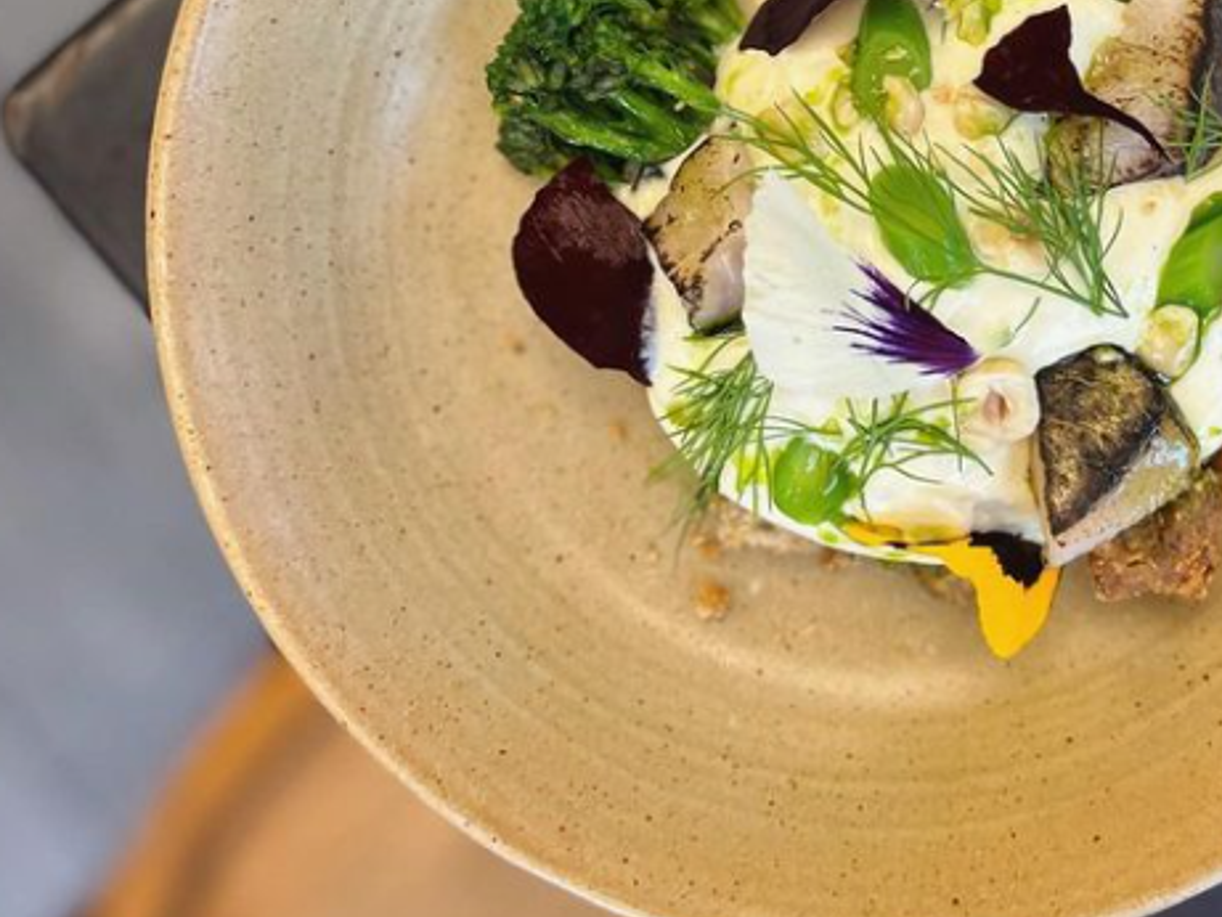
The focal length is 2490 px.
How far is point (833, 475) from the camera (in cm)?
39.3
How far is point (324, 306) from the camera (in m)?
0.401
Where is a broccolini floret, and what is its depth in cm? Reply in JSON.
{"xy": [613, 62], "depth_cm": 40.4}
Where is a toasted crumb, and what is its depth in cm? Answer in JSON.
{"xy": [1175, 539], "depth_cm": 39.4}
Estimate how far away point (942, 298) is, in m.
0.391
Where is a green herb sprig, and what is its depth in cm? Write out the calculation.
Position in the image: (944, 200)
Edge pixels: (732, 115), (1104, 255)
Apparent size = √((1104 − 732)² + (255 − 115)²) = 397 px
Real size ≈ 6.2 cm
Distance from the camera = focal length × real size / apparent size = 2490 × 6.2 / 397 = 38.9 cm
